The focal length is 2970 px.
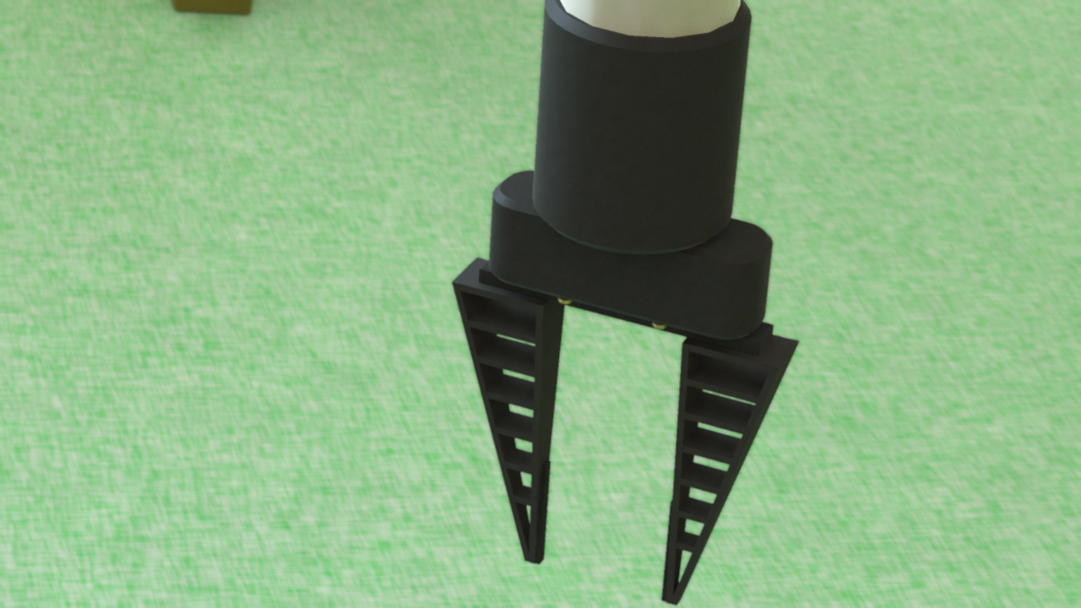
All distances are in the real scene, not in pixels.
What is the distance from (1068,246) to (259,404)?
1094 millimetres

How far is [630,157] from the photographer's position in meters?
0.93

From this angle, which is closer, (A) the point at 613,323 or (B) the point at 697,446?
(B) the point at 697,446

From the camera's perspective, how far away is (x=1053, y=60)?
397.4 cm

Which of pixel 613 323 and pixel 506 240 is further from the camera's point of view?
pixel 613 323

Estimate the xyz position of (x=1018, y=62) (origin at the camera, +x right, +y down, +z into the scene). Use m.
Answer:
(0.636, -0.322, 3.947)

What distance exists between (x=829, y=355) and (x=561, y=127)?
2147 millimetres

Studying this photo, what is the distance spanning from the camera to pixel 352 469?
2.69m

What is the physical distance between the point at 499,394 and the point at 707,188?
12.3 centimetres

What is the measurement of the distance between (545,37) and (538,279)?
0.295ft

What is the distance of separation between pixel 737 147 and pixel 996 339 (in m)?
2.25

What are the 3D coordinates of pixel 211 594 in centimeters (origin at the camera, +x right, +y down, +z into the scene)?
(-27.4, 24.1, 247.1)

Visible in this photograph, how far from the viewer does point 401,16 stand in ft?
12.25

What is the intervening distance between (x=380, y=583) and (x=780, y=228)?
0.96m

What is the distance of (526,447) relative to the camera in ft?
9.13

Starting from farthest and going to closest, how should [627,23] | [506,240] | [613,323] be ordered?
[613,323] > [506,240] > [627,23]

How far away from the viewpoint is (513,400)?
3.346ft

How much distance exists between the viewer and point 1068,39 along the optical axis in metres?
4.06

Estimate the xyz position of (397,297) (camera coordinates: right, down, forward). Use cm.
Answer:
(-14.6, -0.6, 302.2)

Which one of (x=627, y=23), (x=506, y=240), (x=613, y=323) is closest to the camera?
(x=627, y=23)

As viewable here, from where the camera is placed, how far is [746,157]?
11.486 feet

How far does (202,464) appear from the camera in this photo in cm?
265.8

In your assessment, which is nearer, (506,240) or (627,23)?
(627,23)
